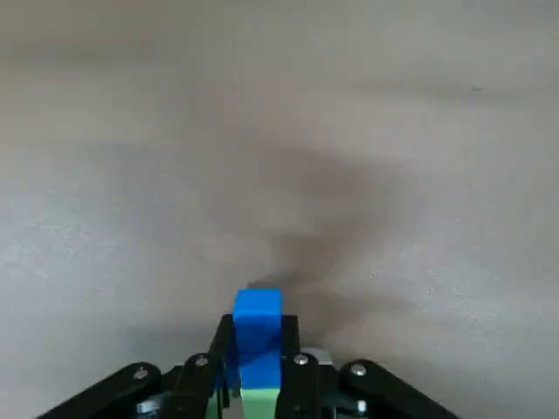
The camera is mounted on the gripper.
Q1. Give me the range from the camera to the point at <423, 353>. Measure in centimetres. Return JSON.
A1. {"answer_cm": 15.6}

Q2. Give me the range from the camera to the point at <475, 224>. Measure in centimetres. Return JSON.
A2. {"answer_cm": 13.8}

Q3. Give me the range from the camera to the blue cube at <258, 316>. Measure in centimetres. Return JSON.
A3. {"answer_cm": 13.4}

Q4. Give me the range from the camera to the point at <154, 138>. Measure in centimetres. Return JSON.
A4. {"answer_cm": 14.5}

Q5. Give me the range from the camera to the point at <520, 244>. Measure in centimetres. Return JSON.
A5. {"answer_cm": 13.8}

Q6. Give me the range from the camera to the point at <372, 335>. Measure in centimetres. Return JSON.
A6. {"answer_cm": 15.7}

